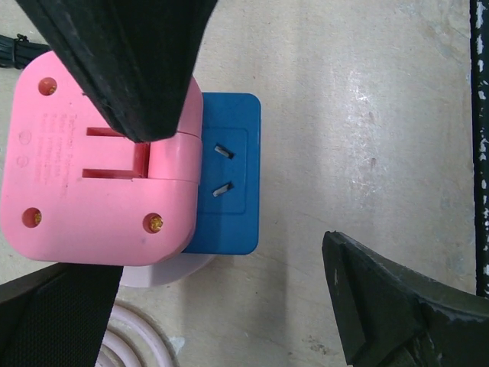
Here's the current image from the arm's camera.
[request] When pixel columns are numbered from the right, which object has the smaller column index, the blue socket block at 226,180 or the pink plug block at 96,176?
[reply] the blue socket block
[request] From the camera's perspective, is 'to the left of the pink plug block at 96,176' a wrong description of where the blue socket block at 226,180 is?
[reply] yes
